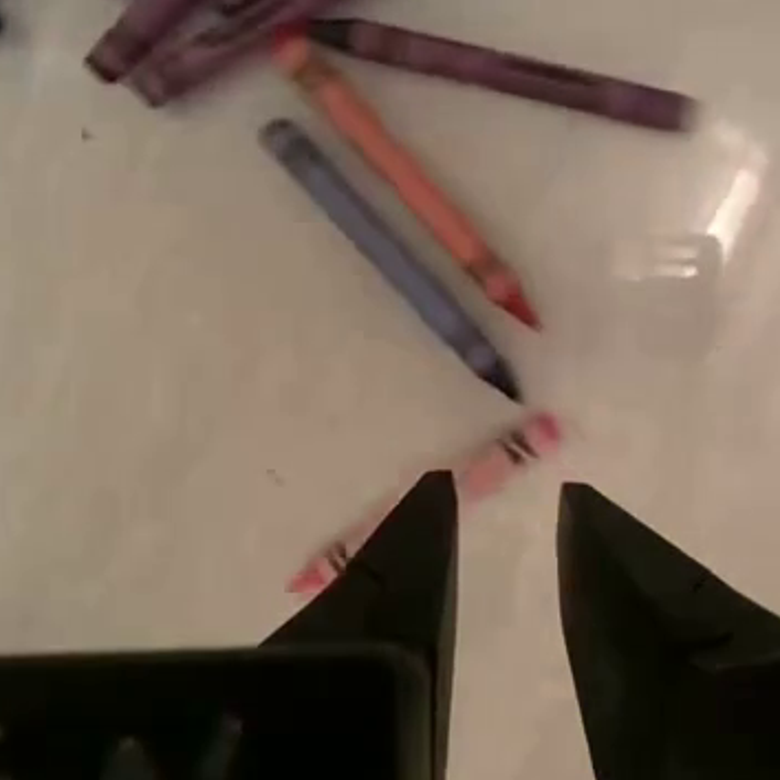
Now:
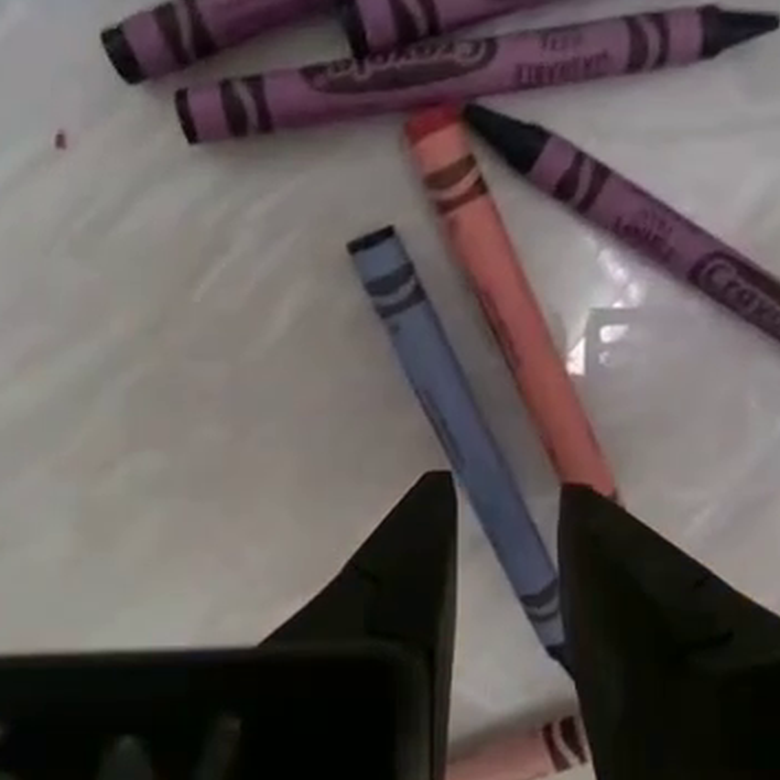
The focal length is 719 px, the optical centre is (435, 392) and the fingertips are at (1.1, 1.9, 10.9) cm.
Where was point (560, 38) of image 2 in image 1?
out of view
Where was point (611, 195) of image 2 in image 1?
[415, 50]
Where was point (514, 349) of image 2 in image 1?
[391, 178]
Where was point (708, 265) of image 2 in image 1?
[491, 70]
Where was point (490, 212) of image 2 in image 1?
[344, 88]
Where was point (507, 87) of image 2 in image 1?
[315, 3]
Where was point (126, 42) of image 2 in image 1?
[95, 61]
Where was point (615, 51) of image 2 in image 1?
out of view
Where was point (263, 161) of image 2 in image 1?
[202, 105]
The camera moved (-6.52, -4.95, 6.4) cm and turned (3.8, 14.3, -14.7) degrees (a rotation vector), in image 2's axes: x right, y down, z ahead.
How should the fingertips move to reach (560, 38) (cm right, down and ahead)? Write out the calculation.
Same point in image 1: out of view, so can't triangulate
Depth by eye ≈ 12.1 cm
Right of the camera = (x - centre x) × depth / focal length = (560 - 435) × 12.1 / 719 = 2.1 cm
Down from the camera = (y - centre y) × depth / focal length = (38 - 392) × 12.1 / 719 = -6.0 cm
From the fingertips = (right, down, depth) - fingertips = (2.1, -6.0, 12.1) - (1.1, 1.9, 10.9) = (1.0, -7.9, 1.2) cm
Would closing now pinch that exact spot? no
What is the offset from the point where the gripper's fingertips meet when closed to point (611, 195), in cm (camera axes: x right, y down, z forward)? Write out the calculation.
Same point in image 1: (415, 50)
Lens distortion: small
Corrected for the turn = (415, 50) rotated by (-3.8, -14.3, 14.7) degrees = (318, 83)
Shift in x = 318 - 611 = -293 px
Pixels from centre = 318 - 435 = -117 px
Depth = (focal length × move right - pixels from centre × move ahead) / shift = (719 × (-6.52) - (-117) × 6.4) / (-293) = (-4687.88 - (-748.8)) / (-293) = -3939.08 / (-293) = 13.4 cm
Right of the camera = (x - centre x) × depth / focal length = (611 - 435) × 13.4 / 719 = 3.3 cm
Down from the camera = (y - centre y) × depth / focal length = (195 - 392) × 13.4 / 719 = -3.7 cm
From the fingertips = (right, down, depth) - fingertips = (3.3, -3.7, 13.4) - (1.1, 1.9, 10.9) = (2.2, -5.6, 2.5) cm
Would closing now pinch that exact spot? no
